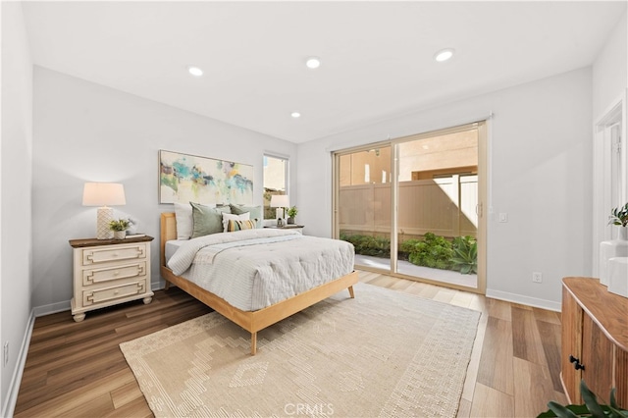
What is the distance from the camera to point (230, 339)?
198 centimetres

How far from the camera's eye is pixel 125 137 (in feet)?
9.77

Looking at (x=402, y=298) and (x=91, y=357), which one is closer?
(x=91, y=357)

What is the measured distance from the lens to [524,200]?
9.02 ft

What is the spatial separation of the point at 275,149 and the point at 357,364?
12.9 feet

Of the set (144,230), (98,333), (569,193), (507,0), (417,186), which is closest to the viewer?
(507,0)

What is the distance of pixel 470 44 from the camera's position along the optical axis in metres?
2.13

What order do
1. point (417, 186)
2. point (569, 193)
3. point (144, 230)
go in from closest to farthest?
point (569, 193), point (144, 230), point (417, 186)

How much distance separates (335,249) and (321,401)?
1398 millimetres

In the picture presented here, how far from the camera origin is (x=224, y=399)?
1.39m

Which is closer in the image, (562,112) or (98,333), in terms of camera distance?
(98,333)

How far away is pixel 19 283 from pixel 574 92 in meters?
5.05

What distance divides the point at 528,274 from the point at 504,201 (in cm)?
83

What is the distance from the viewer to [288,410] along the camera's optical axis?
4.33 ft

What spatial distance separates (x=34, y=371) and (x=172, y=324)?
0.84 meters

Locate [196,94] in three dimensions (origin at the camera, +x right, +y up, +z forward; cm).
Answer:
(-145, 141, 303)

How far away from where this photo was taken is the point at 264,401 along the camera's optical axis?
1375mm

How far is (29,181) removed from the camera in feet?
7.42

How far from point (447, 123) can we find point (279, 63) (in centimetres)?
229

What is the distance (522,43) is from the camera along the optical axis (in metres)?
2.11

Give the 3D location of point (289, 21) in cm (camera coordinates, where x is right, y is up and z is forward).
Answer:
(-18, 142, 186)

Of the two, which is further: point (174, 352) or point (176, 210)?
point (176, 210)

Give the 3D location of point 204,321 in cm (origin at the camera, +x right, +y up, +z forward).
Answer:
(-102, -105, 230)
